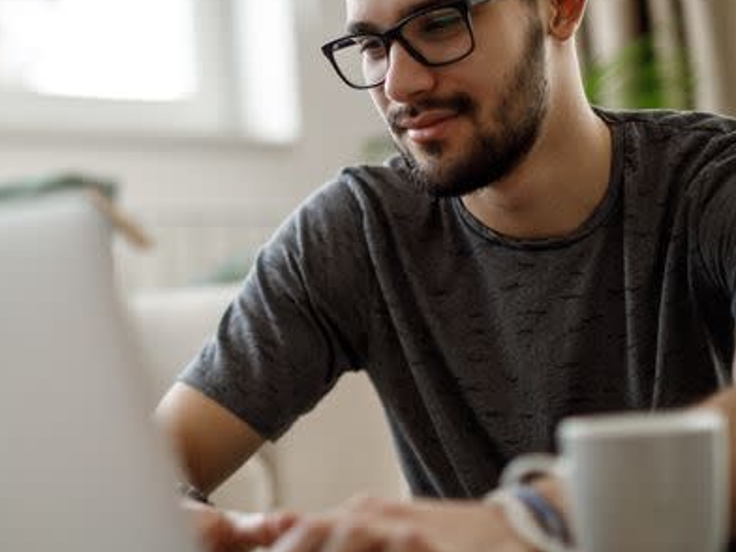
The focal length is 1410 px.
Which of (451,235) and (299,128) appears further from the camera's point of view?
(299,128)

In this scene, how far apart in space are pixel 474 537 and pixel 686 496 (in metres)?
0.12

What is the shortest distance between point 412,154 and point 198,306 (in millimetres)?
824

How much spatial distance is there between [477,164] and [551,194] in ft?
0.26

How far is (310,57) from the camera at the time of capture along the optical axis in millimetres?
3474

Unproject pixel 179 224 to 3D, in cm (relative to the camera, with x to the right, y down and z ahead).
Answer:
(-43, -12, 318)

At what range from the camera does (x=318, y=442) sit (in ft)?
7.22

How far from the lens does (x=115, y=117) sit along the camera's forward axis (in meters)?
3.36

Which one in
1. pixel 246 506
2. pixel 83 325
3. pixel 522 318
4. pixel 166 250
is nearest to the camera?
pixel 83 325

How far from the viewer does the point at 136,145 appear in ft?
10.6

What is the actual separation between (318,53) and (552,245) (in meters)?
2.21

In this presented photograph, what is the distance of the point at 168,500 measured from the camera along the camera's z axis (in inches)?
25.1

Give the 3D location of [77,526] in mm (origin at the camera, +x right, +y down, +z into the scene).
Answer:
(-137, 119, 666)

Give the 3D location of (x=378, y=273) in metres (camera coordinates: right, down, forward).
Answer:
(0.01, 0.00, 1.39)

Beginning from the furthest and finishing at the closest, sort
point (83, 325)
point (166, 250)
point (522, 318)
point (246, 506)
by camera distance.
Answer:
point (166, 250)
point (246, 506)
point (522, 318)
point (83, 325)

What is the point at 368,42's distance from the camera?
53.8 inches

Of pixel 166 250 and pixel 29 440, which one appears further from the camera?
pixel 166 250

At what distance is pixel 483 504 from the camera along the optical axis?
2.50 ft

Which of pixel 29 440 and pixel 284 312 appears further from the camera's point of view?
pixel 284 312

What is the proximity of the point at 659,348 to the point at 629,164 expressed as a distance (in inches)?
7.3

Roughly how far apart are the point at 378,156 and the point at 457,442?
79.4 inches

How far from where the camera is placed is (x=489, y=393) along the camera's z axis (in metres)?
1.35

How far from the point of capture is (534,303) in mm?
1339
